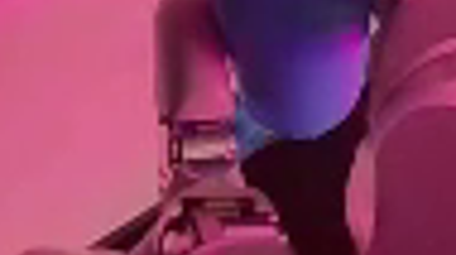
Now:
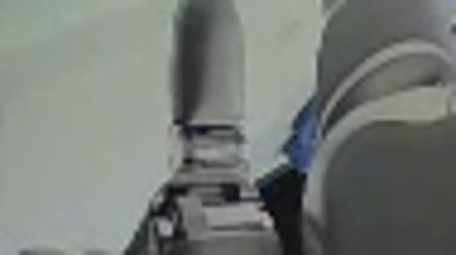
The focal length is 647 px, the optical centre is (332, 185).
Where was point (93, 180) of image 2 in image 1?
out of view
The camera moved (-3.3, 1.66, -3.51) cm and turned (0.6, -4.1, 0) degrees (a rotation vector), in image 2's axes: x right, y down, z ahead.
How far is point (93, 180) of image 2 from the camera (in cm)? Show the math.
Match in image 1: out of view, so can't triangulate
Depth by eye ≈ 26.3 cm
